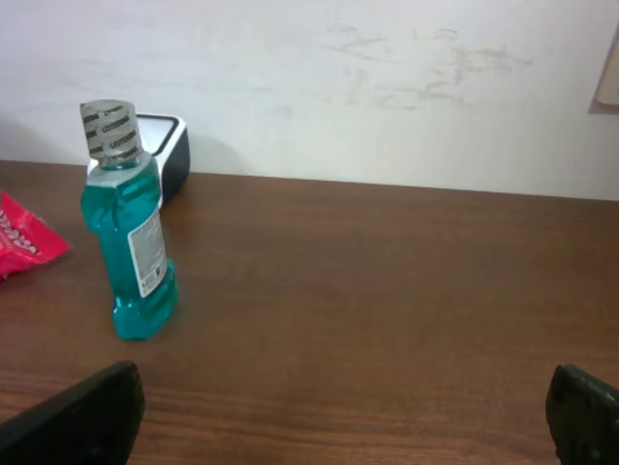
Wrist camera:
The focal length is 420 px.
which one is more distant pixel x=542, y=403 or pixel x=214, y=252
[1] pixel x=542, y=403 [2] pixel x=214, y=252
2
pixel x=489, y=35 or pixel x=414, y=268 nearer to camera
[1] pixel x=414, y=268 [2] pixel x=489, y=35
1
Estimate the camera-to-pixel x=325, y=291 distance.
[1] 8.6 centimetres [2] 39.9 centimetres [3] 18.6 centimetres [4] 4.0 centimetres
2
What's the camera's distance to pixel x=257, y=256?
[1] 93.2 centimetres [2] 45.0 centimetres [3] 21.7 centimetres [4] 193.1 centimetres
2
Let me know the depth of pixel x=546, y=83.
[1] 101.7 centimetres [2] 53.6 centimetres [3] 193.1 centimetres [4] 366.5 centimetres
2
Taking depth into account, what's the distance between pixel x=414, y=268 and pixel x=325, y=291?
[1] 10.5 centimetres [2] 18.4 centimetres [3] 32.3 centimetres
1
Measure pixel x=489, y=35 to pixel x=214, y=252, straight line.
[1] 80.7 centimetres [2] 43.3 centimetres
2
